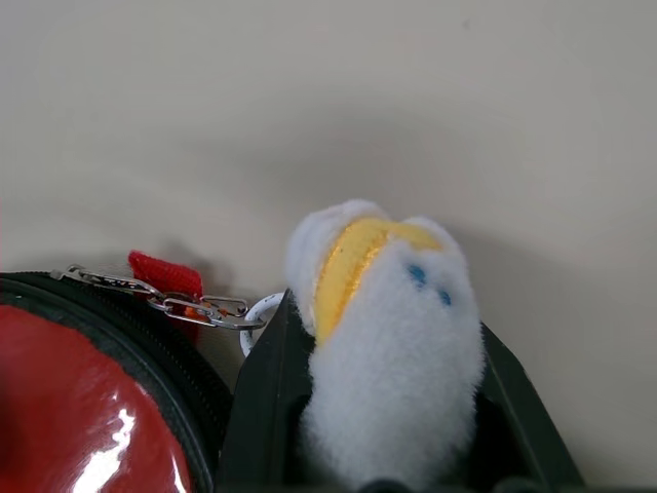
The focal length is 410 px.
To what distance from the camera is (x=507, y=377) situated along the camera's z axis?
0.07 metres

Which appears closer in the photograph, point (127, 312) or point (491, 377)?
point (491, 377)

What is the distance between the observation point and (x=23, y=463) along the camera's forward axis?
11.4 cm

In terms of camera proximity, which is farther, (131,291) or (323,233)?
(131,291)

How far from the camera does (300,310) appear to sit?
7.3cm

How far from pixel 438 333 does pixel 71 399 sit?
0.11 metres

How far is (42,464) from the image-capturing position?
114 mm

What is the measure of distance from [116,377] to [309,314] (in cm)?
5.7

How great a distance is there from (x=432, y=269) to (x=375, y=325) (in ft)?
0.04

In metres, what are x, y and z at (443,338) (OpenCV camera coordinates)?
(0.018, 0.014, 0.061)

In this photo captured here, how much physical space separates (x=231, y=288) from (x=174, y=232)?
3.2 cm

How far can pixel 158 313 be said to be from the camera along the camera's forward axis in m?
0.10

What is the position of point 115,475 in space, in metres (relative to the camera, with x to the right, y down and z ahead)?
(-0.058, 0.063, 0.109)

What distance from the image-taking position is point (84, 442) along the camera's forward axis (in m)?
0.11

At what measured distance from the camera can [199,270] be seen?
0.436ft

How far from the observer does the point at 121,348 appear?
3.59 inches

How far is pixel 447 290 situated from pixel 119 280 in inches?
3.30

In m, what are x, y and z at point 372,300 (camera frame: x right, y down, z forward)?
(0.007, 0.008, 0.062)

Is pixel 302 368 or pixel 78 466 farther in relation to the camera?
pixel 78 466

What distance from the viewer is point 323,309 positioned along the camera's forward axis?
6.7 cm

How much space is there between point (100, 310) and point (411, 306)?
0.08m
